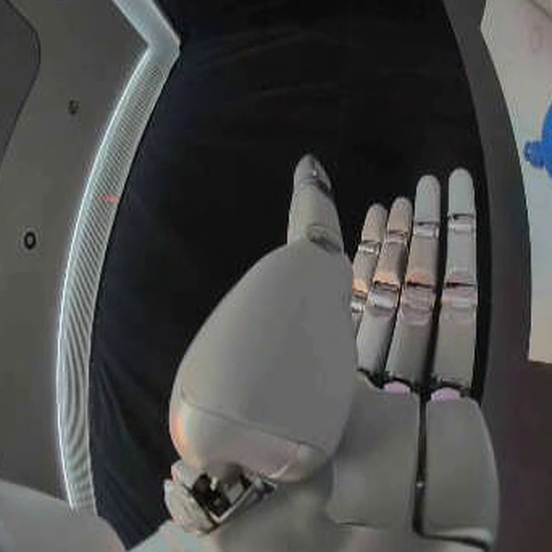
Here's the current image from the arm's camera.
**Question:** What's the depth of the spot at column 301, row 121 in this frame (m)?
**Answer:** 0.724 m.

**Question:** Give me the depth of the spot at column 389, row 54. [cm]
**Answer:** 61.6 cm.

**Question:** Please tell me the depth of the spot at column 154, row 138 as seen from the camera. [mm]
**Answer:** 1103 mm.

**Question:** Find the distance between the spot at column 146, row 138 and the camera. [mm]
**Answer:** 1150 mm.

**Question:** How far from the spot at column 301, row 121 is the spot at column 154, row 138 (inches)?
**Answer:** 36.7 in.

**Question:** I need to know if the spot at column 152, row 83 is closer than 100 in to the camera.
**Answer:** Yes.

